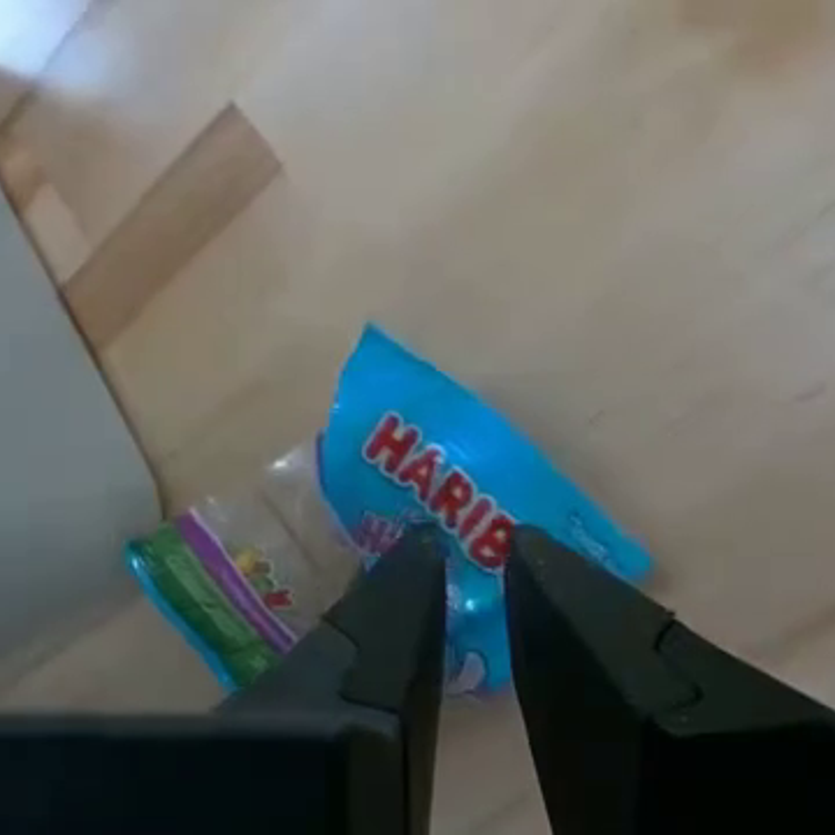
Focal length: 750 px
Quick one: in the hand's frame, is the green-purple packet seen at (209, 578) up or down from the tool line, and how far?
3.1 cm down
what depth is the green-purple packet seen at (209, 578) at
16.1 cm
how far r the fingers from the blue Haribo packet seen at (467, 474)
3.6 cm
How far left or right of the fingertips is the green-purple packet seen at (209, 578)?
5.2 cm to the left
